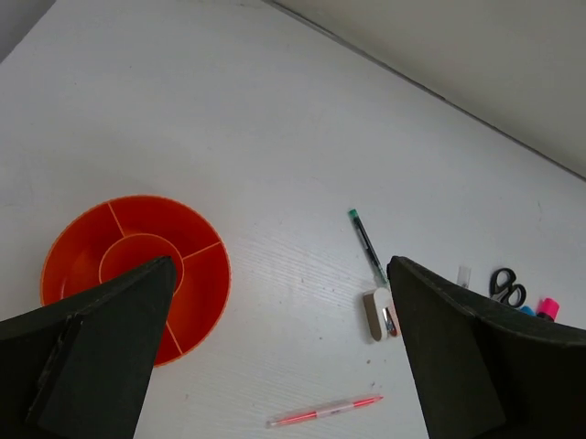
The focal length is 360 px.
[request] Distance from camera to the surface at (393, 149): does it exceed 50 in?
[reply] nope
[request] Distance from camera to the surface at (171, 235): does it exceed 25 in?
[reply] nope
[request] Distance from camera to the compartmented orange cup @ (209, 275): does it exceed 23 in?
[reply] nope
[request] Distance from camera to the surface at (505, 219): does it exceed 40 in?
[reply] nope
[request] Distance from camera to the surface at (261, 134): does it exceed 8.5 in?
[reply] yep
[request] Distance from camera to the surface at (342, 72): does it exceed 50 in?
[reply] nope
